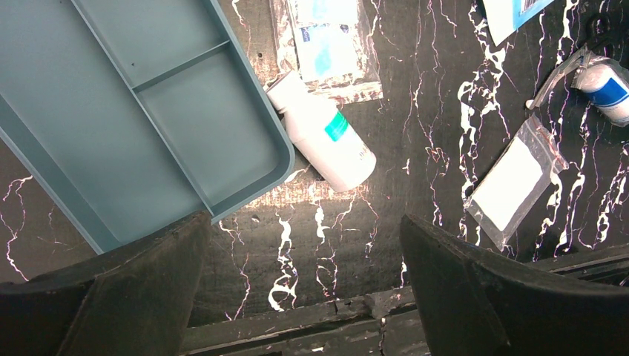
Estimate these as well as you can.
To remove the part of the divided teal tray at (x=148, y=127) from the shot by discarding one half, left or right, which half goes?

left

If I pad the canvas so the divided teal tray at (x=148, y=127) ends up centred, which side needs no padding, left or right?

right

